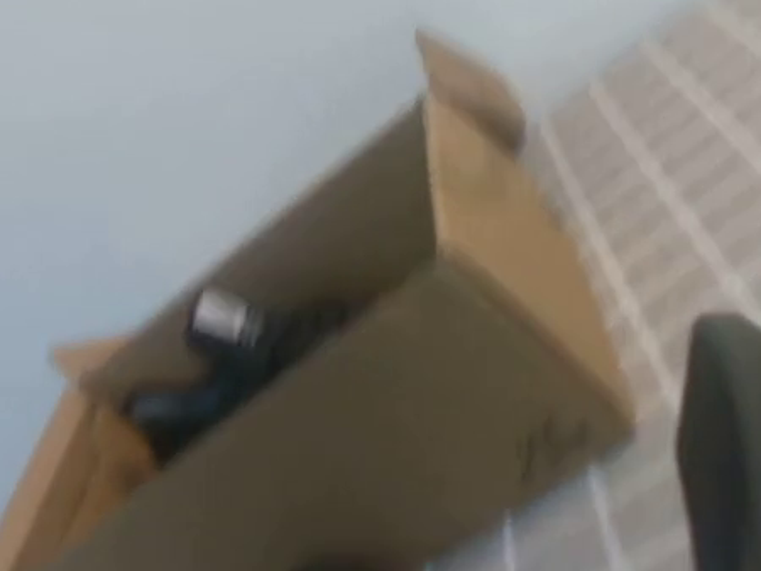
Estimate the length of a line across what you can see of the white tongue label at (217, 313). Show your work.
Real size ~ 2.9 cm
Opposite edges: (196, 307), (245, 322)
Apparent size = sqrt((245 - 196)**2 + (322 - 307)**2) = 51 px
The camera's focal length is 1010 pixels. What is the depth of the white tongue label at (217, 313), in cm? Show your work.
Distance from the camera = focal length * real size / apparent size = 1010 * 2.9 / 51 = 57.4 cm
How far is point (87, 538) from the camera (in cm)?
45.9
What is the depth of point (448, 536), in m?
0.461
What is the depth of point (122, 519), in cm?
45.3
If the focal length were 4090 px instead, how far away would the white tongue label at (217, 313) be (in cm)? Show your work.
Distance from the camera = focal length * real size / apparent size = 4090 * 2.9 / 51 = 232.6 cm
